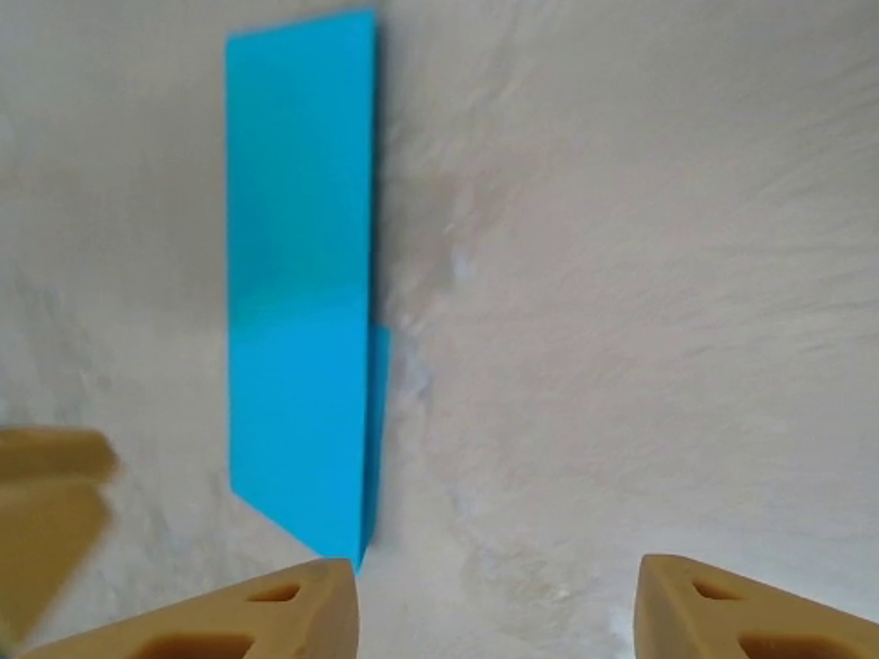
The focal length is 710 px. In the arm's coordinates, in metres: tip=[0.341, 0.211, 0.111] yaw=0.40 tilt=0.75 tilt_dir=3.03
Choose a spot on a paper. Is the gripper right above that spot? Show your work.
Paper: pixel (303, 267)
Going straight down, the gripper lands at: (760, 437)
Gap right in the image ≈ -0.174 m
Gap up in the image ≈ 0.037 m
Image right, in the arm's axes = (cos(yaw), sin(yaw)) = (cos(0.40), sin(0.40)) = (0.921, 0.389)
Image up, in the arm's axes = (-sin(yaw), cos(yaw)) = (-0.389, 0.921)
Move = gap right × image right + gap up × image up = -0.174 × (0.921, 0.389) + 0.037 × (-0.389, 0.921) = (-0.175, -0.034) m
Target = tip + move = (0.341, 0.211) + (-0.175, -0.034) = (0.166, 0.177) m
Length of the move = √((-0.175)² + (-0.034)²) = 0.178 m
Lined up (within 0.02 m)? 0.178 ≥ 0.02, so no
